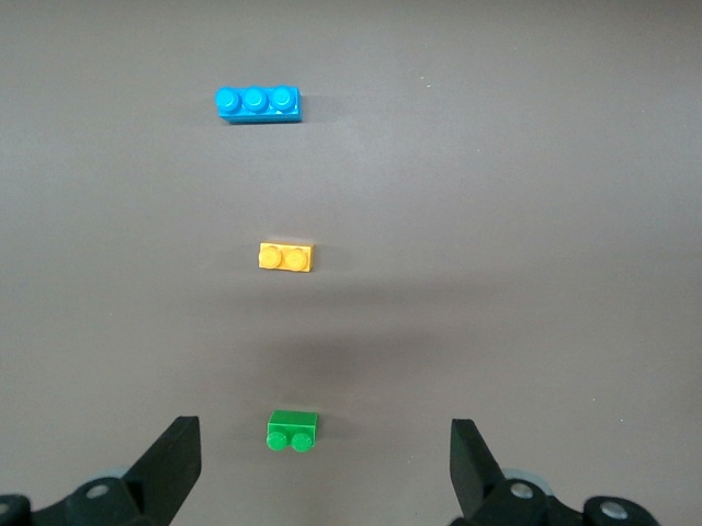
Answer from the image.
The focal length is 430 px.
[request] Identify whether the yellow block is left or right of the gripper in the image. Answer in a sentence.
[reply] The side of the gripper that the yellow block is on is the left.
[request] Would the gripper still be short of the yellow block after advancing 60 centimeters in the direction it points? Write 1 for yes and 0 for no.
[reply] 0
